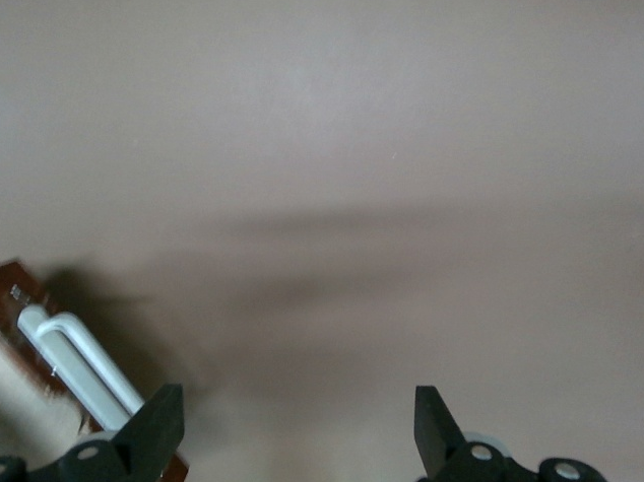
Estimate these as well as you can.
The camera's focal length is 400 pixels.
Along the camera's viewing axis, the point at (340, 344) is 58.5 centimetres out.
The range from the camera to the point at (37, 302) is 43.1 centimetres.
The depth of the point at (493, 296) is 56.2 centimetres.
The camera is separated from the point at (56, 278) by 55.9 centimetres.
The photo places the point at (149, 46) at a depth of 47.4 centimetres.
